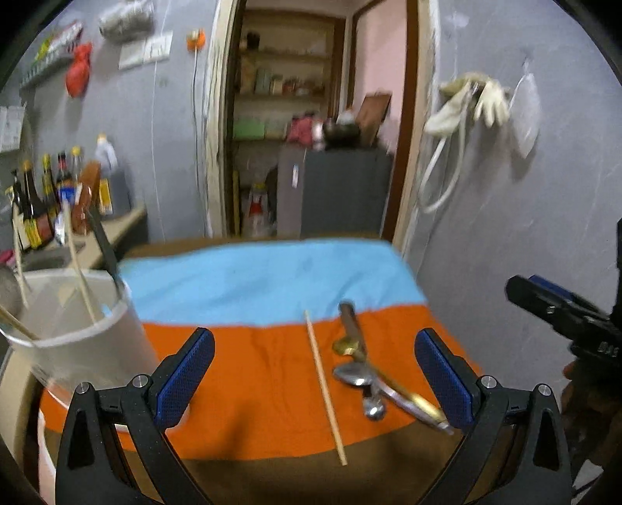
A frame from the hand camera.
point <205, 225> depth value:
698mm
more distant of point <237, 181> / point <469, 350>:
Point <237, 181>
point-to-point distance point <353, 59>–point <205, 225>:
1724mm
point <353, 59> depth from viewpoint:
1334mm
camera-nearest of point <153, 220> and point <189, 123>:
Point <189, 123>
